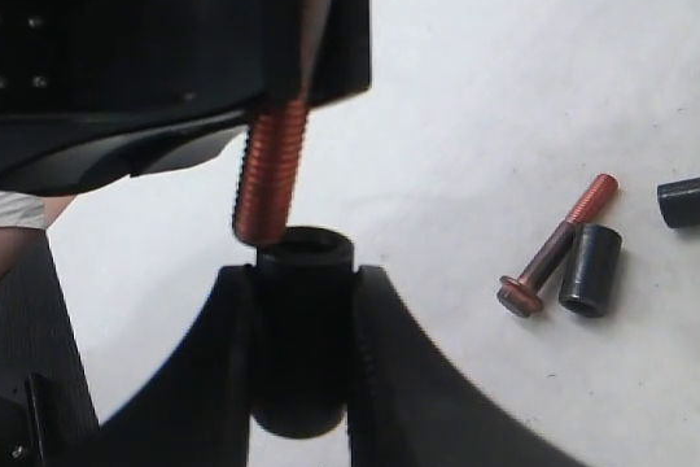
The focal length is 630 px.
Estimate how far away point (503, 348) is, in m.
0.27
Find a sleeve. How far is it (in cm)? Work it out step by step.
Position in the image: (298, 366)
Opposite edges: (298, 439), (304, 227)
Span in pixels = √((304 - 298)² + (439 - 227)²) = 212 px
Physical span ≈ 3.5 cm
Depth = focal length × physical span / span in pixels = 630 × 3.5 / 212 = 10.4 cm
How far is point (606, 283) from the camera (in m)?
0.25
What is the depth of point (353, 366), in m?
0.10
